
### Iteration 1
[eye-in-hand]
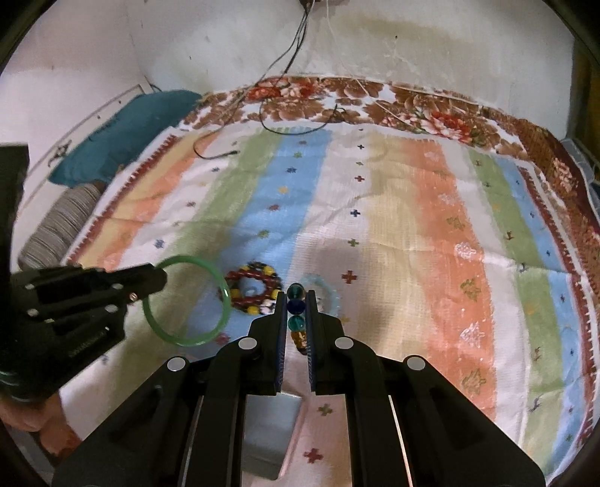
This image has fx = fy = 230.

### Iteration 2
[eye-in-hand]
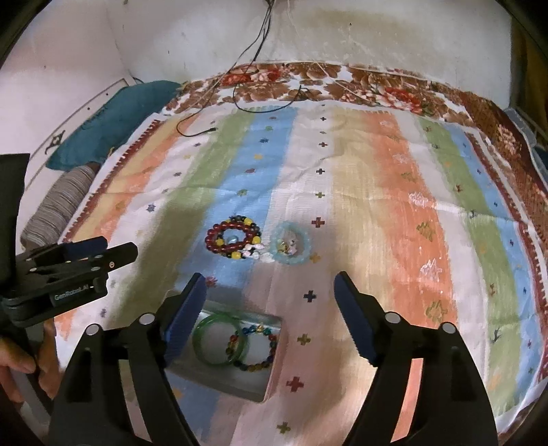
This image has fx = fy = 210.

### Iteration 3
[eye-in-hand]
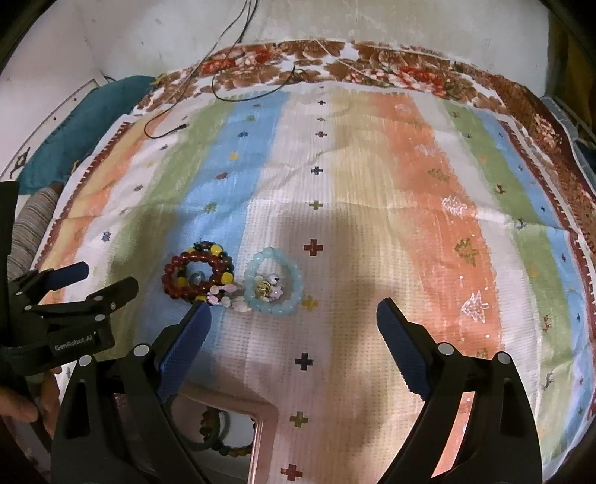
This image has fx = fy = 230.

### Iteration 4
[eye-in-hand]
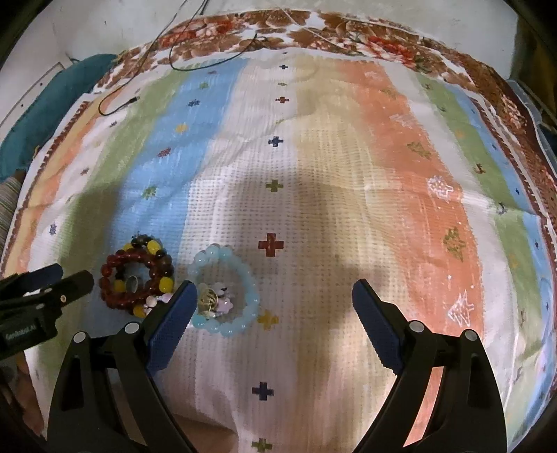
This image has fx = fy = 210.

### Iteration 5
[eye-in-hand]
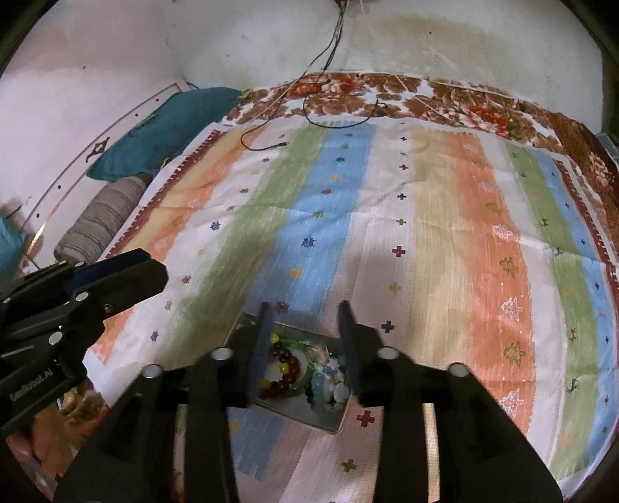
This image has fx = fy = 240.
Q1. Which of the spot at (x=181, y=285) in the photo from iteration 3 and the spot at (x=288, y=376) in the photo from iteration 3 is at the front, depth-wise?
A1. spot at (x=288, y=376) in the photo from iteration 3

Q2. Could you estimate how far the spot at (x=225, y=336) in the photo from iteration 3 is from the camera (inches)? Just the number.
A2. 7.9

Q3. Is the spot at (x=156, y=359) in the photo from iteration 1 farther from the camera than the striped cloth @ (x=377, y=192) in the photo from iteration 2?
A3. No.

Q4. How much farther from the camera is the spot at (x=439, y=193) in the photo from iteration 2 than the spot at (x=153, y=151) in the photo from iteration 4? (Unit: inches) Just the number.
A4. 3.4

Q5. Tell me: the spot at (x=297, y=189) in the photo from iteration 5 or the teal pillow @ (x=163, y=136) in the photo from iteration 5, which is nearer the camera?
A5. spot at (x=297, y=189) in the photo from iteration 5

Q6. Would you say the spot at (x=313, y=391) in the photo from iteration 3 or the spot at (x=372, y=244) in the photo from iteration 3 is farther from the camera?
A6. spot at (x=372, y=244) in the photo from iteration 3

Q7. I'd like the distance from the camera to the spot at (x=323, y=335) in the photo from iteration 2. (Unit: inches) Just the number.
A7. 8.7

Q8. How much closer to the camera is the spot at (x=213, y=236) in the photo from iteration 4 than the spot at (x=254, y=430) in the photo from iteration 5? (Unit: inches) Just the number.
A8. 1.4

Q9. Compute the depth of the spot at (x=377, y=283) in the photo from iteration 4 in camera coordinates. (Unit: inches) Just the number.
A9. 6.0

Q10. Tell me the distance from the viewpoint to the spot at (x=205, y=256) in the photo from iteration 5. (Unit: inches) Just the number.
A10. 15.2

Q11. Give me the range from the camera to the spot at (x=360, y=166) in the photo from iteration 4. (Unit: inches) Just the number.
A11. 7.9

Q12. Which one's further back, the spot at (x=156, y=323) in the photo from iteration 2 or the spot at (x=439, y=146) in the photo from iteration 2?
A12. spot at (x=439, y=146) in the photo from iteration 2

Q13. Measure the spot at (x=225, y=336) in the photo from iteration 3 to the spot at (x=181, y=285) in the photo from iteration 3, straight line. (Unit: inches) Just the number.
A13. 3.2

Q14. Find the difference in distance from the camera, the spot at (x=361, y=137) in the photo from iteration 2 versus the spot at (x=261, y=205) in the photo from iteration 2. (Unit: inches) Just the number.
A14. 3.4

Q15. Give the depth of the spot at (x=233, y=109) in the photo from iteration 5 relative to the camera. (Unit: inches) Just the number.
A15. 32.1

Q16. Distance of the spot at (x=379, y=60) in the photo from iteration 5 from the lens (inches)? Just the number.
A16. 25.2

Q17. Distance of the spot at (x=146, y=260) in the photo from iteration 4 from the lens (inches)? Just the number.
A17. 6.5

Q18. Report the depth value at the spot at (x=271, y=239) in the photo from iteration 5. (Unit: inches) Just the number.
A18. 15.3

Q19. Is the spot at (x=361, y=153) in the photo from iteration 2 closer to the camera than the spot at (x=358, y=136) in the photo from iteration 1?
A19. Yes.

